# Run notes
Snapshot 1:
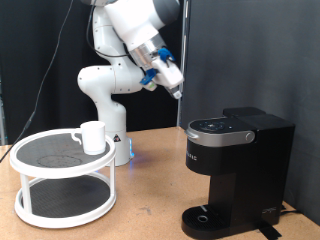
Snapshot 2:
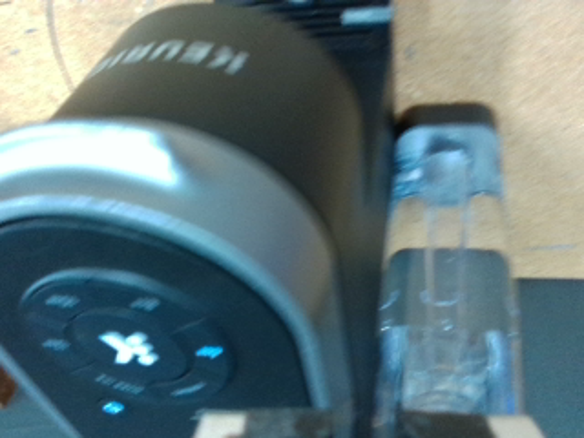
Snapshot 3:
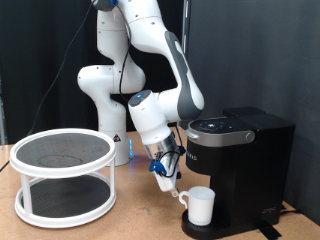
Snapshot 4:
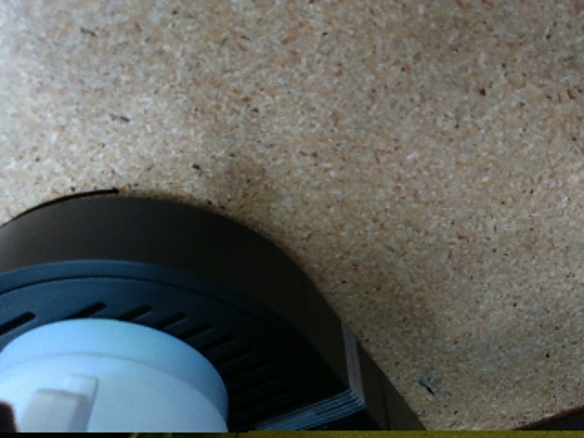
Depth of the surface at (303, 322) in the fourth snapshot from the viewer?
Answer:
approx. 14.8 centimetres
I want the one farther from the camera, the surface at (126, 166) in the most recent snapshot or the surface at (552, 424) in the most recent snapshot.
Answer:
the surface at (552, 424) in the most recent snapshot
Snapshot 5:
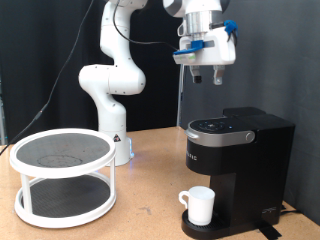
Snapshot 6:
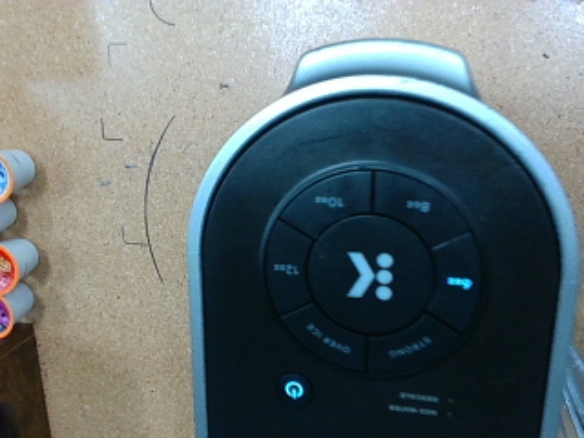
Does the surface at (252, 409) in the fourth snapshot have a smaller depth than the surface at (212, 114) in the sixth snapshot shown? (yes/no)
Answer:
yes
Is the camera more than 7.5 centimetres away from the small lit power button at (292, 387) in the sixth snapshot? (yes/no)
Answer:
yes
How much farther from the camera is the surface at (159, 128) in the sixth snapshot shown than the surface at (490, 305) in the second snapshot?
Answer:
17.1 centimetres
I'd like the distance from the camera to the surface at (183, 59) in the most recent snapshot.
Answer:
approx. 47.9 centimetres
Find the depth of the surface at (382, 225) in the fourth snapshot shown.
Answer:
approx. 16.2 centimetres
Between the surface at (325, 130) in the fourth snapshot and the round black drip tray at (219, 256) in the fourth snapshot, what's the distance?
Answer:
approx. 4.2 centimetres
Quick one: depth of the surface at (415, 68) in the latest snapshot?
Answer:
approx. 16.4 centimetres
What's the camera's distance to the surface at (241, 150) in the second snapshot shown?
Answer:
approx. 16.1 centimetres
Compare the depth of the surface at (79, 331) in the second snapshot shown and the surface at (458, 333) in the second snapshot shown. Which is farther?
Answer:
the surface at (458, 333) in the second snapshot shown
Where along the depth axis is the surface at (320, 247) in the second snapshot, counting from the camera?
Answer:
approx. 17.3 centimetres
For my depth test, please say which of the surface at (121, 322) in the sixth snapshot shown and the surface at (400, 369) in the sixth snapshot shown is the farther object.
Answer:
the surface at (121, 322) in the sixth snapshot shown
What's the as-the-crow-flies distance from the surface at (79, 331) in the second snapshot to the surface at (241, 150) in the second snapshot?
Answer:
approx. 7.6 centimetres
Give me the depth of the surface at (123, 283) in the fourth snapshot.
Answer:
approx. 13.2 centimetres
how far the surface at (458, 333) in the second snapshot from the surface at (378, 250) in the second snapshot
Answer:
approx. 6.4 centimetres
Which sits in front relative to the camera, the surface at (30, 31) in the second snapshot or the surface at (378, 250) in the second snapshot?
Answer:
the surface at (378, 250) in the second snapshot
